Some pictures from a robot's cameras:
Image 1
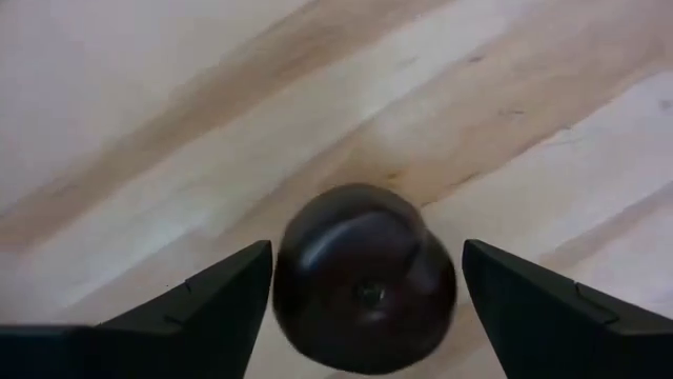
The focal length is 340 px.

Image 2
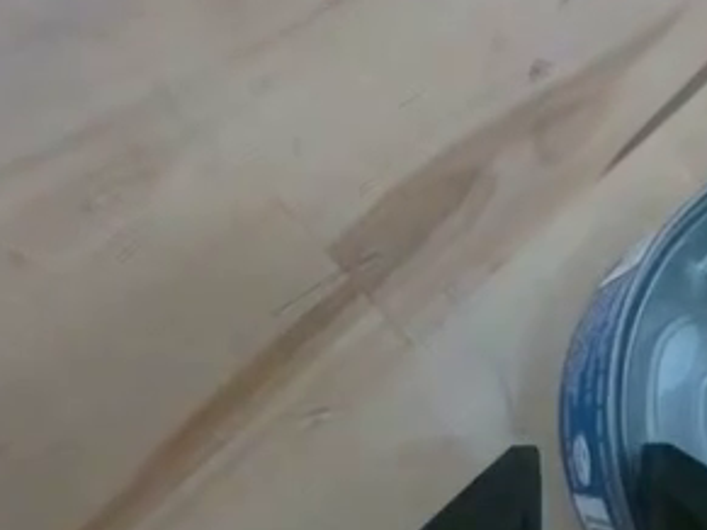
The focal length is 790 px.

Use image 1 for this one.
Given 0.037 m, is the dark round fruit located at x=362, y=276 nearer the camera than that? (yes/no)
No

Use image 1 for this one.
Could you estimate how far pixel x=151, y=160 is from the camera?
Its depth is about 0.13 m.

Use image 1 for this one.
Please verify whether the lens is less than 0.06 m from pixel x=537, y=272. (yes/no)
No

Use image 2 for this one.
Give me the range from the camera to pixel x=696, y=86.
0.15 m, roughly.

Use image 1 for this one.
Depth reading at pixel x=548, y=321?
Roughly 0.07 m.

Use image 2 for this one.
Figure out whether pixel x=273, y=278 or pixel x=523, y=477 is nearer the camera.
pixel x=523, y=477

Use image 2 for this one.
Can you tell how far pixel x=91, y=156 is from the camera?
Estimated at 0.14 m.

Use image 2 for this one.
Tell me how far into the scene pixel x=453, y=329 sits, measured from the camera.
Depth: 0.14 m.

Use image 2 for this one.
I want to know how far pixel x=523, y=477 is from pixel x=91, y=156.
Close to 0.09 m.

